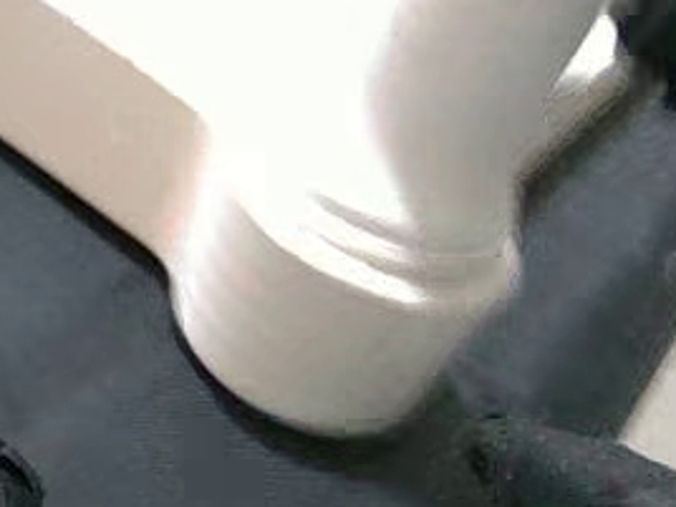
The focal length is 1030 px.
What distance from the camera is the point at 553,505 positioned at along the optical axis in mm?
90

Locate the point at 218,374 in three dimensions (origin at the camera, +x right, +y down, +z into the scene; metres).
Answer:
(-0.023, 0.023, 0.193)

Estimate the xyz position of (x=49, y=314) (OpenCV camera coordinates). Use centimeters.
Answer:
(-5.3, 1.1, 18.2)

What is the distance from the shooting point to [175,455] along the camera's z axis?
0.17 metres

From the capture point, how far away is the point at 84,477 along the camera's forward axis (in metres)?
0.16

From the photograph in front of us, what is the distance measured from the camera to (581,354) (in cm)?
24.4

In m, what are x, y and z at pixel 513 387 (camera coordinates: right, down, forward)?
(0.035, 0.028, 0.215)

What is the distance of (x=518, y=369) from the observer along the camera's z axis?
22.0 cm

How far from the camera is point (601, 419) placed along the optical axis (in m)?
0.24

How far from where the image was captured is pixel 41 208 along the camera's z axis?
203mm

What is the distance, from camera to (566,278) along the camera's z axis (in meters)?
0.27

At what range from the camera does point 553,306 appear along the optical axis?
0.25 meters
